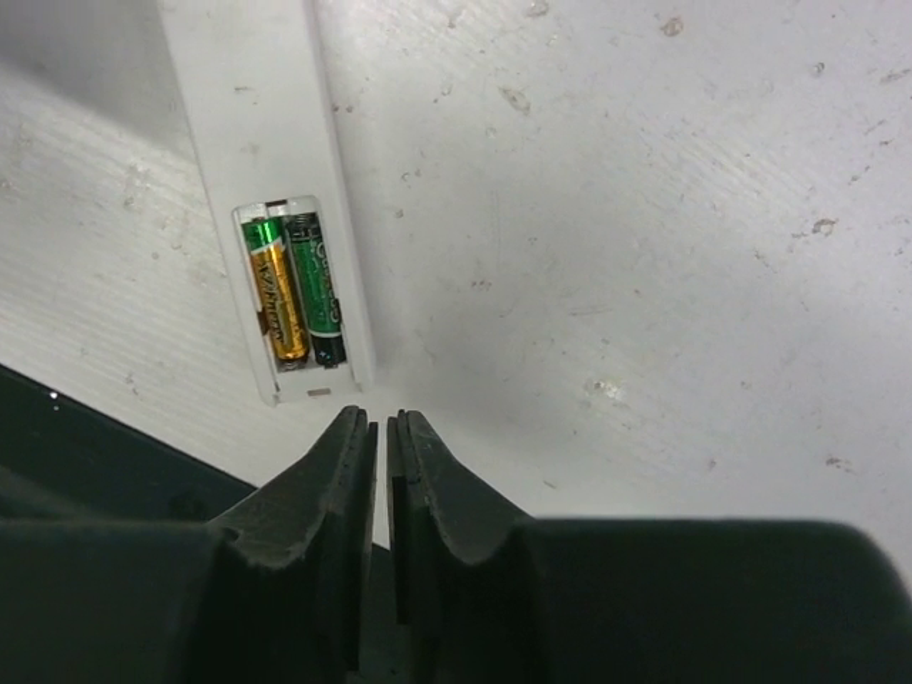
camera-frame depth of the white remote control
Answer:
Maybe 6.2 inches.
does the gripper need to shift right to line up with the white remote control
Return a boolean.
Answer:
False
